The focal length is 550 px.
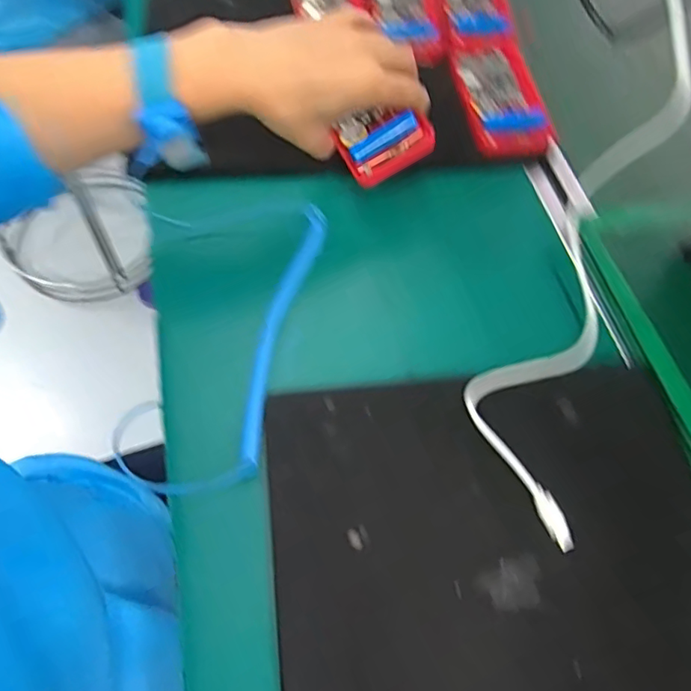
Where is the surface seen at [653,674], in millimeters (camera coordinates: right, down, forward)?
(150, 161, 267)

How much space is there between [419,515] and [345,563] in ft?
0.157

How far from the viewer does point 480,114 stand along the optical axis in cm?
45.4

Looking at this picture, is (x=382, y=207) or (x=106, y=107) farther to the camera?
(x=382, y=207)

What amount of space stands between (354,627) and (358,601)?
1.2 cm

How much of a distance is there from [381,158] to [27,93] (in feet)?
0.720

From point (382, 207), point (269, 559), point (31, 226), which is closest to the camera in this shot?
point (269, 559)

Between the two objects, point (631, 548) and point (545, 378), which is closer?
point (631, 548)

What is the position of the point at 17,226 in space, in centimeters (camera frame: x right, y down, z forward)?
(-72.6, -26.2, 121.1)

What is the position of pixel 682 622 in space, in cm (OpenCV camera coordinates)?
(17.3, 14.2, 28.1)

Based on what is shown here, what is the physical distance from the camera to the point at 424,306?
457 mm

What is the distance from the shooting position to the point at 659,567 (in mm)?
303

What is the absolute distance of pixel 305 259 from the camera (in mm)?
391

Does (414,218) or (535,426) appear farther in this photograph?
(414,218)

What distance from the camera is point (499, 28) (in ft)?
1.652

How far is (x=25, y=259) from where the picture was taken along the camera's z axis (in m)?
1.236

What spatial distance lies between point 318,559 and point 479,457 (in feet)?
0.351

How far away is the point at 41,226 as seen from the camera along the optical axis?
4.042 ft

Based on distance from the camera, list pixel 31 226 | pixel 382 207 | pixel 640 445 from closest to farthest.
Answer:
pixel 640 445 → pixel 382 207 → pixel 31 226

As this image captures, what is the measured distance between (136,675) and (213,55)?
361mm

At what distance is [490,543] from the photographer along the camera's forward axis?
29.8 centimetres

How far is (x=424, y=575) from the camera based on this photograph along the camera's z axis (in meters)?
0.293

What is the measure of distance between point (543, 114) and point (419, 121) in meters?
0.137
